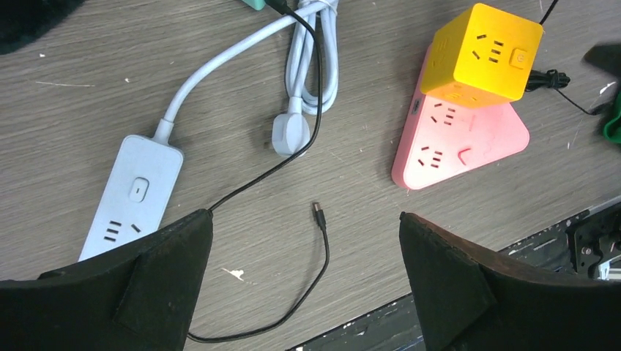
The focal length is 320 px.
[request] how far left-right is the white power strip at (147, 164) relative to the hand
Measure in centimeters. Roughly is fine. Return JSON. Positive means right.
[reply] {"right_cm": -12}
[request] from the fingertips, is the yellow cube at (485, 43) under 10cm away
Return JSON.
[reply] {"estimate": false}
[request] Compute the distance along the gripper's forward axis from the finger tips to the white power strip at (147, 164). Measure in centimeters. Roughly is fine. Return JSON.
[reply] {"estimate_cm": 7}
